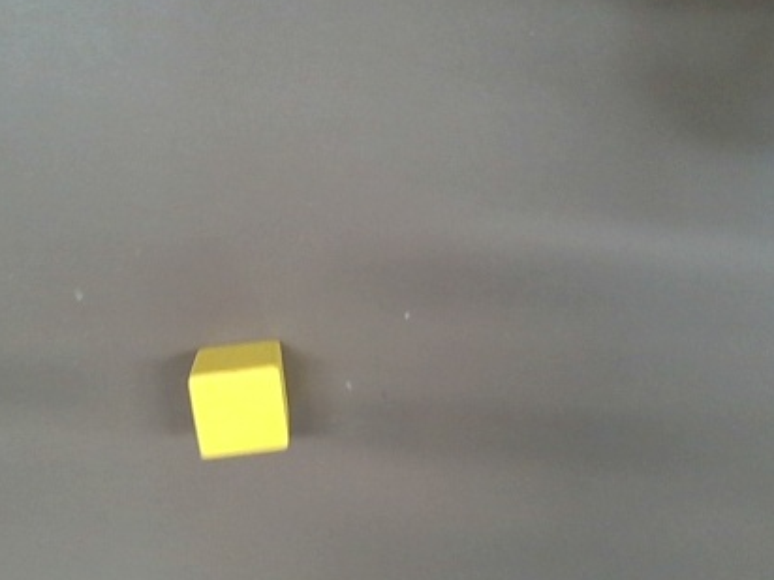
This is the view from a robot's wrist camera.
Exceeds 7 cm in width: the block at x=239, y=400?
no
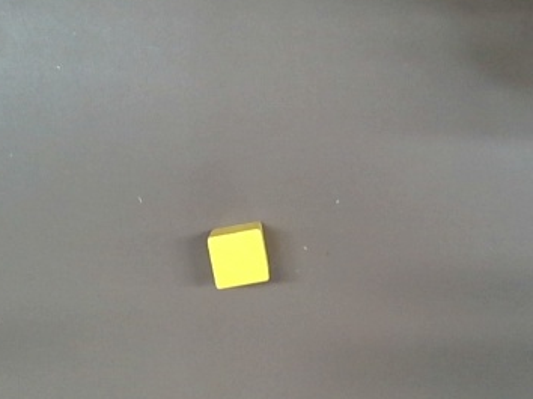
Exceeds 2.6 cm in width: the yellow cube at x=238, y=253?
yes
